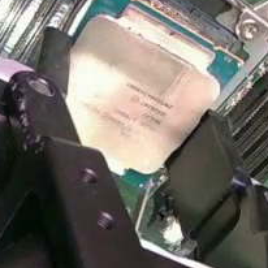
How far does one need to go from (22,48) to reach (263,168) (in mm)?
125

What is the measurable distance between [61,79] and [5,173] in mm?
31

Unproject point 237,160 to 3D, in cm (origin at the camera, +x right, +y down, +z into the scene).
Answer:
(2.7, 0.7, 14.1)

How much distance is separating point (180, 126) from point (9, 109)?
0.212 ft

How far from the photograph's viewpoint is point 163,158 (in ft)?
0.538

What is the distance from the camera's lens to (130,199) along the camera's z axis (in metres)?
0.257

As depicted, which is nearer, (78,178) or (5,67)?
(78,178)

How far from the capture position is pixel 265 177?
0.252 m

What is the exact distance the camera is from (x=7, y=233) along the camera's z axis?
0.095 metres

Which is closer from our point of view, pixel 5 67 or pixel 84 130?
pixel 5 67

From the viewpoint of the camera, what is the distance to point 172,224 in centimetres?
24.8

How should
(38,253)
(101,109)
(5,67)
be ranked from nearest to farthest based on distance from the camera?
(38,253) < (5,67) < (101,109)

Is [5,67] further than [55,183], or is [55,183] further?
[5,67]

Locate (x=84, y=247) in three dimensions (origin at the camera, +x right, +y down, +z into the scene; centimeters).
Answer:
(-0.7, 1.6, 7.3)

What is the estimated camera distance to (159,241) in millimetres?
274

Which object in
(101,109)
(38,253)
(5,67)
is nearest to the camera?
(38,253)

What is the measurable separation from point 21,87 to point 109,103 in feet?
0.141

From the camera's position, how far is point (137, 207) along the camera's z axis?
25.9cm

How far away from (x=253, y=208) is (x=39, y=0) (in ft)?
0.405

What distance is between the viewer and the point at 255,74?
8.77 inches

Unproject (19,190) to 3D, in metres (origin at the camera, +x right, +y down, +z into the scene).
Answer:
(-0.022, 0.011, 0.095)

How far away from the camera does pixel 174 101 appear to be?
0.501 ft
